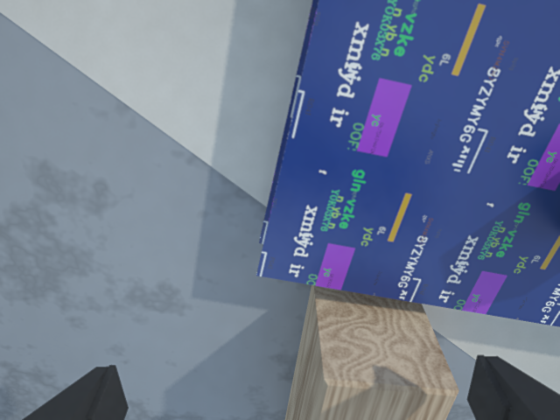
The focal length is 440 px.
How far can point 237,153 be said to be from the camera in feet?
0.491

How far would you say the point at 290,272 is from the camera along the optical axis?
0.147 meters

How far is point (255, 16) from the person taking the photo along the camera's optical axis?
0.424 ft

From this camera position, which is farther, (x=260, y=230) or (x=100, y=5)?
(x=260, y=230)

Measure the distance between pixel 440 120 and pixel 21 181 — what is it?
0.141 metres

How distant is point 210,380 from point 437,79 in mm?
160

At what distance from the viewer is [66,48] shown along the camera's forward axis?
134 millimetres

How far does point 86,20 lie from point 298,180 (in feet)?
0.259

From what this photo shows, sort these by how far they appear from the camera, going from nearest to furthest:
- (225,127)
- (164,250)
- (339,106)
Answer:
(339,106) → (225,127) → (164,250)

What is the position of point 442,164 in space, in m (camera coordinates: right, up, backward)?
(0.048, 0.013, -0.129)

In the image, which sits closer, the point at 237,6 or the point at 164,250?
the point at 237,6

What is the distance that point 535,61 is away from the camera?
0.377ft

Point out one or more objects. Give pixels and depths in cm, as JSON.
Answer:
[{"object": "block", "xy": [368, 361], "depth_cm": 13.8}]

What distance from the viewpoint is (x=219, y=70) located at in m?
0.137

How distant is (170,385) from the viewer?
20.4cm

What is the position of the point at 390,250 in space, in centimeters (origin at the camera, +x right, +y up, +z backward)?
(3.6, -1.3, -14.3)

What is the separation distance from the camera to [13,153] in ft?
0.492

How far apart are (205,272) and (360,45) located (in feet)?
0.340
